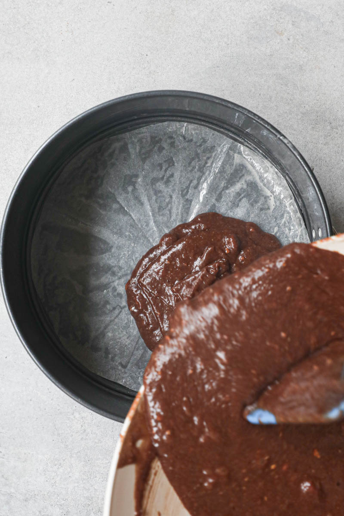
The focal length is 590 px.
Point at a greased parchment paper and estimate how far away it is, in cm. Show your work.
Pixel: (136, 221)
Edge pixels: (48, 314), (235, 142)
Size in the image = sqrt((235 - 48)**2 + (314 - 142)**2) = 254 px
Actual size ~ 19.6 cm
Distance = focal length * actual size / size in the image = 590 * 19.6 / 254 = 45.5 cm
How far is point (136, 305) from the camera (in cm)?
43.5
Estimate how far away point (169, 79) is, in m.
0.470
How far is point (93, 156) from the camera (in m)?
0.453
